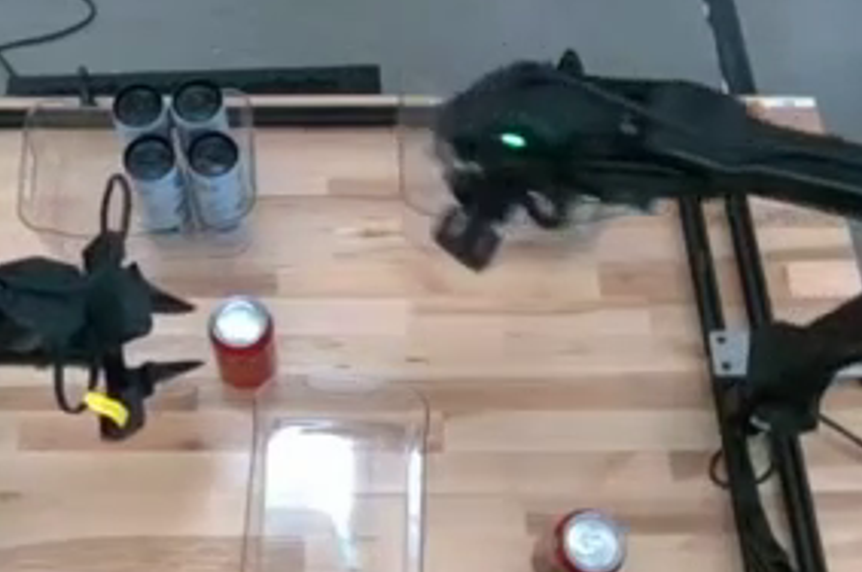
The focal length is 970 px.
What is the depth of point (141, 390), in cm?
81.5
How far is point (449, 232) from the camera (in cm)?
77.2
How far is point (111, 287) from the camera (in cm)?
78.8
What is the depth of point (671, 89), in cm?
65.7
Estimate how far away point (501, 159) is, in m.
0.753
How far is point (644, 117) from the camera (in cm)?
66.0
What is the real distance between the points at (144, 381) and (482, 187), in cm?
32.9
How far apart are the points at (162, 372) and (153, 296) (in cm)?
7.1
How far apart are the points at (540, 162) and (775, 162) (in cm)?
15.2
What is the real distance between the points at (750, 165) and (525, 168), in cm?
16.2
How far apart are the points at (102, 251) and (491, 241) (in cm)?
33.7
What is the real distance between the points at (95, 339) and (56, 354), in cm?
4.3
